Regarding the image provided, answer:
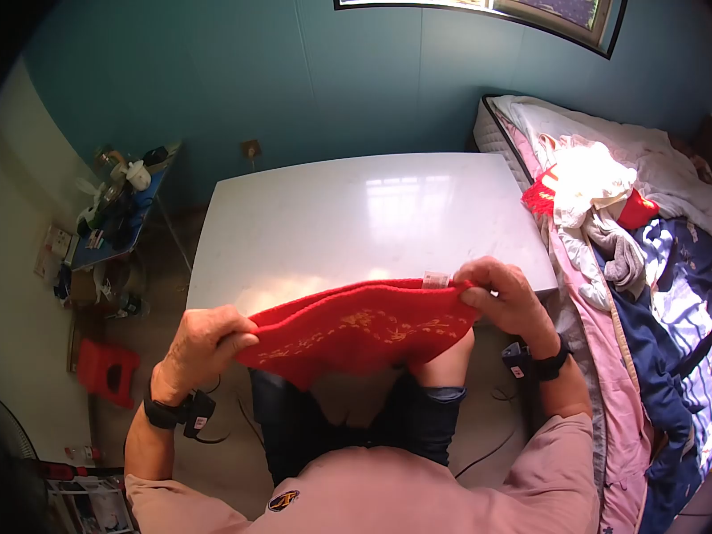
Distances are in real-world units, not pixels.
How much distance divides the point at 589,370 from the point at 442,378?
1.195 feet

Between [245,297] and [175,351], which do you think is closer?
[175,351]

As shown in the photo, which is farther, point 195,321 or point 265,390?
point 265,390

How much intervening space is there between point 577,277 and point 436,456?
1.668ft

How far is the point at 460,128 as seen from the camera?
0.996 metres

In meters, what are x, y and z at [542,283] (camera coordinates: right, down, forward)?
(0.451, 0.040, 0.552)

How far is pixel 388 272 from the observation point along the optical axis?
0.612 meters

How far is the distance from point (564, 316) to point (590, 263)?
0.490ft

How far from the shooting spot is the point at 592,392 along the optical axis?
383 mm

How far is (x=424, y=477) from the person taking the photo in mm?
253

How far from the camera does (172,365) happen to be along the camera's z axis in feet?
0.759

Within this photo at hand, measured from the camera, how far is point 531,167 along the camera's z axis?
621 mm

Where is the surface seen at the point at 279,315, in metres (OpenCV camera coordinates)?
(-0.084, 0.053, 0.289)

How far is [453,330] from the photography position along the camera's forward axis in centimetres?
33.7

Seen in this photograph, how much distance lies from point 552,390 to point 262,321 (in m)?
0.384

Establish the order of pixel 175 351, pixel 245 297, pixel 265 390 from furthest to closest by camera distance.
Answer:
pixel 245 297, pixel 265 390, pixel 175 351

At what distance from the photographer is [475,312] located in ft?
0.962

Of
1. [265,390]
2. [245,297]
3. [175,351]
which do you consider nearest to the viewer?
[175,351]

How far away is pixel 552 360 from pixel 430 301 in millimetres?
191

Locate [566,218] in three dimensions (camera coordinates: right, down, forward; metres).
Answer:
(0.502, -0.120, 0.503)

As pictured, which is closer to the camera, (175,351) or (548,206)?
(175,351)

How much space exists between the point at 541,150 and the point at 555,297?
1.396 ft

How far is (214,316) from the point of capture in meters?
0.246
